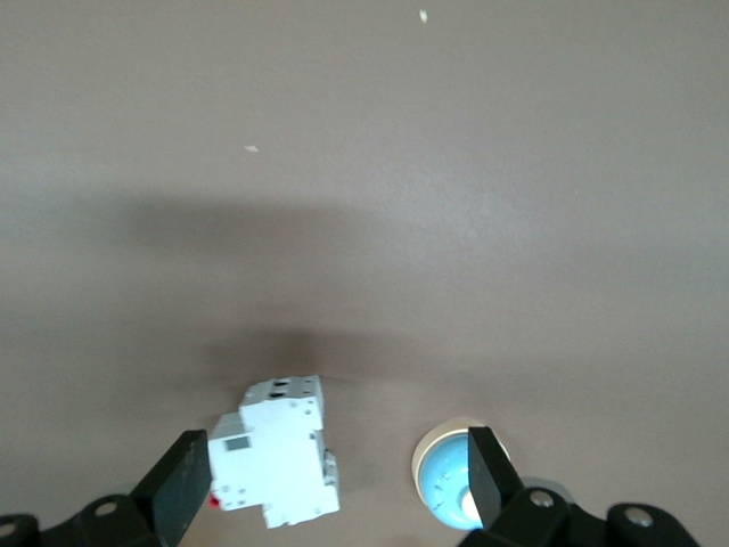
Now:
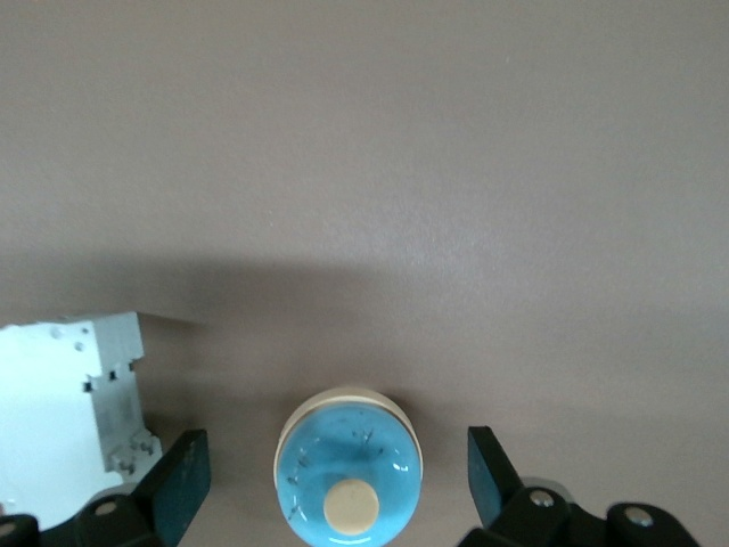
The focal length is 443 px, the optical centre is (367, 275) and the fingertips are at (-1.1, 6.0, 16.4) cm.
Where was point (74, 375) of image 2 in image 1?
[305, 429]
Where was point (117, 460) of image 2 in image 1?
[329, 478]
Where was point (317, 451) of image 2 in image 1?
[453, 470]
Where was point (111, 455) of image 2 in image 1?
[324, 475]
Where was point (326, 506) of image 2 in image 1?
[463, 503]
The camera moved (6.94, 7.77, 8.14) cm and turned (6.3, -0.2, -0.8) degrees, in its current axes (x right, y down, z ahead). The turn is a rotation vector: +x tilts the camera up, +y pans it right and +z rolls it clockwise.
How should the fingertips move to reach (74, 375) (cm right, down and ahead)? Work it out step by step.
In image 1: (305, 429)
Lens distortion: small
With the camera's turn undone = (305, 429) rotated by (-6.3, 0.2, 0.8) degrees = (301, 485)
Disparity in x = 301 - 74 = 227 px
Pixels from centre = 301 - 367 = -66 px
Depth = (focal length * move right - pixels from centre * move ahead) / disparity = (443 * 6.94 - (-66) * 8.14) / 227 = (3074.42 - (-537.24)) / 227 = 3611.66 / 227 = 15.9 cm
Right of the camera = (x - centre x) * depth / focal length = (74 - 367) * 15.9 / 443 = -10.5 cm
Down from the camera = (y - centre y) * depth / focal length = (375 - 275) * 15.9 / 443 = 3.6 cm
From the fingertips = (right, down, depth) - fingertips = (-10.5, 3.6, 15.9) - (-1.1, 6.0, 16.4) = (-9.4, -2.4, -0.5) cm
Between the fingers? no
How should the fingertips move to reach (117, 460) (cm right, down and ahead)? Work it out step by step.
In image 1: (329, 478)
Lens distortion: small
With the camera's turn undone = (329, 478) rotated by (-6.3, 0.2, 0.8) degrees = (325, 540)
Disparity in x = 325 - 117 = 208 px
Pixels from centre = 325 - 367 = -42 px
Depth = (focal length * move right - pixels from centre * move ahead) / disparity = (443 * 6.94 - (-42) * 8.14) / 208 = (3074.42 - (-341.88)) / 208 = 3416.3 / 208 = 16.4 cm
Right of the camera ≈ -9.4 cm
Down from the camera ≈ 7.0 cm
From the fingertips = (right, down, depth) - fingertips = (-9.4, 7.0, 16.4) - (-1.1, 6.0, 16.4) = (-8.3, 1.0, 0.0) cm
Between the fingers? no
